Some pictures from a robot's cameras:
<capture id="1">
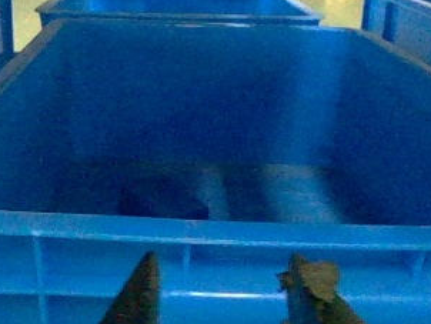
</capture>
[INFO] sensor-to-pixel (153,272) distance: 96mm
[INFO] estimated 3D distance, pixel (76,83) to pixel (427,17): 479mm
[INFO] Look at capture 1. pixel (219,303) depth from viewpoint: 201mm
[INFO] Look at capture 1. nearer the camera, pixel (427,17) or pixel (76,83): pixel (76,83)
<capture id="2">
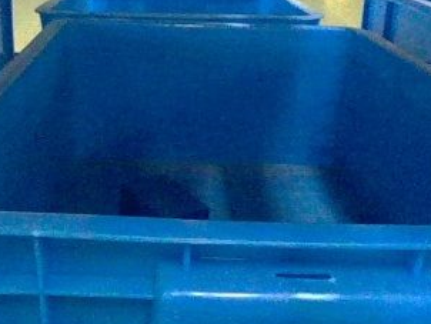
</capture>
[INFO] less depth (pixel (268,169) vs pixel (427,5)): pixel (268,169)
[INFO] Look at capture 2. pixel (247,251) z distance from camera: 200mm
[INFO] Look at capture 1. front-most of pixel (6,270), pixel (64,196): pixel (6,270)
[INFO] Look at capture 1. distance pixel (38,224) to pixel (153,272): 109mm
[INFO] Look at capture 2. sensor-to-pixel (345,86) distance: 604mm
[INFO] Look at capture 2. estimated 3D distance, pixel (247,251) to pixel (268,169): 439mm
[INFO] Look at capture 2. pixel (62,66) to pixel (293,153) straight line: 265mm
